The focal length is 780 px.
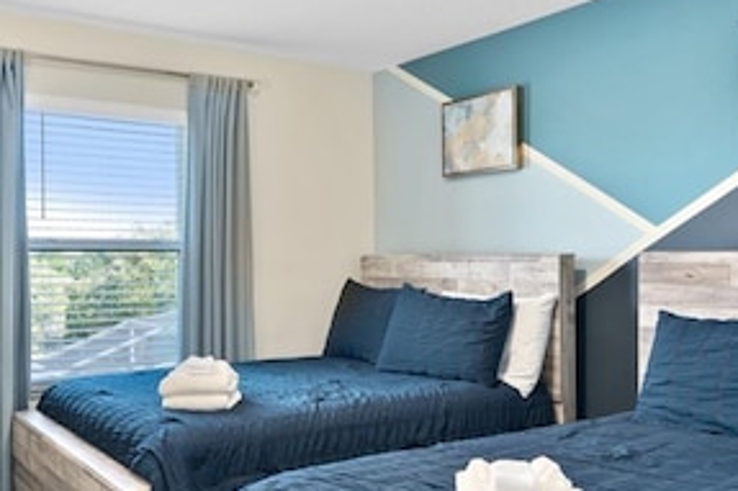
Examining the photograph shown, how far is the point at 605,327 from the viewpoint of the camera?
3.60 m

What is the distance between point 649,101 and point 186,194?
2.19 metres

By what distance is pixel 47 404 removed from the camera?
3182 mm

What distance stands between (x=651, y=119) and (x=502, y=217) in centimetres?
88

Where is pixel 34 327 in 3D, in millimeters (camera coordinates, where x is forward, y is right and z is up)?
(3546, -1609, -394)

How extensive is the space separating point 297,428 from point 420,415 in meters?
0.55

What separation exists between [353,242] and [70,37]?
6.50ft

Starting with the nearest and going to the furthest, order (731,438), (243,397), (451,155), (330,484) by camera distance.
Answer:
(330,484) → (731,438) → (243,397) → (451,155)

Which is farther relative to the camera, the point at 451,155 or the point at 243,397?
the point at 451,155

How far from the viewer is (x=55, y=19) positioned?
3.58m

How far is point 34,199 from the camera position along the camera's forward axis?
11.7 ft

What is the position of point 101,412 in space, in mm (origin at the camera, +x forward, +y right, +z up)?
(2747, -992, -617)

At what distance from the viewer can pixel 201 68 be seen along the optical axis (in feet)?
13.4

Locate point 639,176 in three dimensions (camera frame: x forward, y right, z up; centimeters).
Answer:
(345, 112, 29)

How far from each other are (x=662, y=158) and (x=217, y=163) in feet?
6.86

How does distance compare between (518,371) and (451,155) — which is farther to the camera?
(451,155)

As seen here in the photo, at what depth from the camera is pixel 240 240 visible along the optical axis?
4093mm

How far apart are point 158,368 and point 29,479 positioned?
80 centimetres

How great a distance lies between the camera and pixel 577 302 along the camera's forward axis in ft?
12.1

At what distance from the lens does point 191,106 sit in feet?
13.1

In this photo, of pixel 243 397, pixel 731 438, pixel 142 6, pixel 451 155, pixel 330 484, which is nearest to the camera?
pixel 330 484

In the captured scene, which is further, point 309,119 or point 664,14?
point 309,119

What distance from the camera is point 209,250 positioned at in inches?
156
